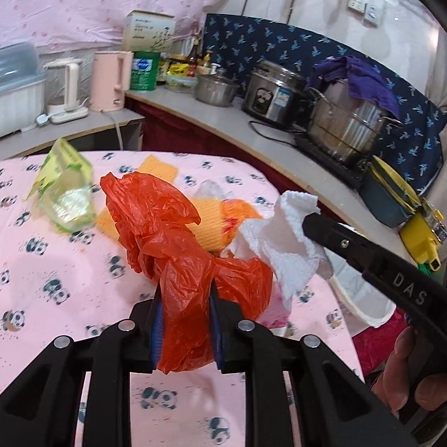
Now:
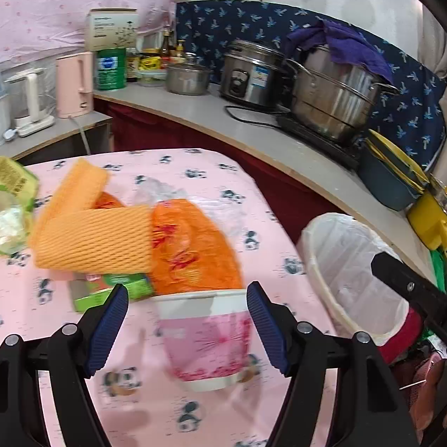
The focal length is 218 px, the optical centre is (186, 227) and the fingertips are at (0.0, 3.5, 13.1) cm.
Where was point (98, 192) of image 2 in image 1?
[170, 185]
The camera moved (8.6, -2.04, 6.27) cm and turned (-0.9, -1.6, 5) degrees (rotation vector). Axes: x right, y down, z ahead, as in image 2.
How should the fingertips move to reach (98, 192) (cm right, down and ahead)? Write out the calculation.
Match in image 1: (170, 185)
Lens distortion: too large to triangulate
Estimated depth ≈ 24.5 cm
Right of the camera ≈ -10.5 cm
Down from the camera ≈ -4.3 cm
From the fingertips = (right, down, depth) − fingertips = (-10.5, -4.3, 24.5) − (0.0, 3.5, 13.1) = (-10.5, -7.8, 11.4) cm
Would the fingertips close on that exact spot? no
